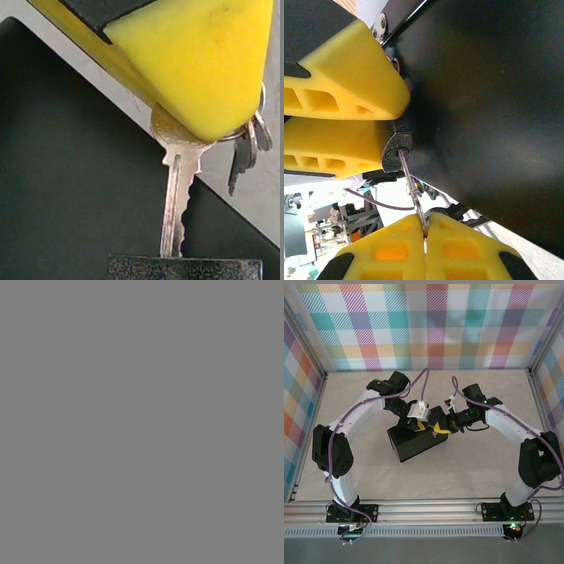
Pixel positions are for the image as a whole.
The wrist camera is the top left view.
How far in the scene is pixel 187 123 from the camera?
92 mm

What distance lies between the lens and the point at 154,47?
76 mm

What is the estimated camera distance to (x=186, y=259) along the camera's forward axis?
0.09 metres

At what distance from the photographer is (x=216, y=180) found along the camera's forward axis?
0.28 m

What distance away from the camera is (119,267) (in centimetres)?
8.9

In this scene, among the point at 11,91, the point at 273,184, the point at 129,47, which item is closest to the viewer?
the point at 129,47

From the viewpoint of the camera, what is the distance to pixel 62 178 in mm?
116

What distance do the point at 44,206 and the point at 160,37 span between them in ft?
0.19

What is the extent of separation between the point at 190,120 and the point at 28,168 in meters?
0.05

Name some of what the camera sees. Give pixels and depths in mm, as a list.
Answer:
- key (175, 202): 99 mm

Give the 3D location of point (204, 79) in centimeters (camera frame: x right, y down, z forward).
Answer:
(1.3, -1.2, 8.5)

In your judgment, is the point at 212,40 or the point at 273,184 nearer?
the point at 212,40

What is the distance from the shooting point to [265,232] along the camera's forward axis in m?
0.27

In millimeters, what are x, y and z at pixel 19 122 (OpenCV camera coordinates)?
(-33, -5, 125)

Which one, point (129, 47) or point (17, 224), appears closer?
point (129, 47)

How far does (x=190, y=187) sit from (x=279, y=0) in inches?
10.21

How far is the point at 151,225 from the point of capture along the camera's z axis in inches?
4.18

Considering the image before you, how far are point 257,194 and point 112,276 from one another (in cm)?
20.4
